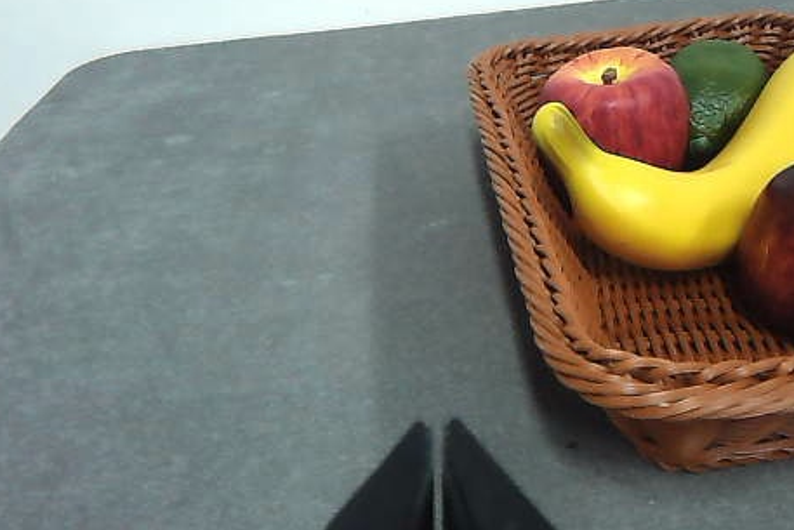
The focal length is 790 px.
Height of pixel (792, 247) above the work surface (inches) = 2.0
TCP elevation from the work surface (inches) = 4.5
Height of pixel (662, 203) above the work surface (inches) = 2.1
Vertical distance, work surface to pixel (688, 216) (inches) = 1.9
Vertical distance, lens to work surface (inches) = 8.1
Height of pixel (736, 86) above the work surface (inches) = 2.2
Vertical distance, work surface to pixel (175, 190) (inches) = 0.0
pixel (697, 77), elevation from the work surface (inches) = 2.4
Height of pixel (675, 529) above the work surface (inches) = 0.0
